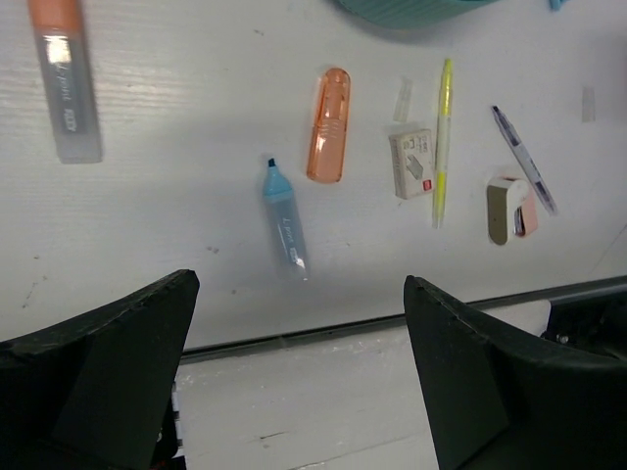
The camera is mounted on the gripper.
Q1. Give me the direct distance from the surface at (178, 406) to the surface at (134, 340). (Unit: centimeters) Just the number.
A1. 25.6

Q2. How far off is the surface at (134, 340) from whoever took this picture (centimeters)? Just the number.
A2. 10.1

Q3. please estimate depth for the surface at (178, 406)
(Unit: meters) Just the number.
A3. 0.320

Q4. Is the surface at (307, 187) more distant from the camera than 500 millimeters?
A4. No

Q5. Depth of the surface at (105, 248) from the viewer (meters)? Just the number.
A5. 0.273

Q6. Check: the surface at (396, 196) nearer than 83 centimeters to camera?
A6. Yes

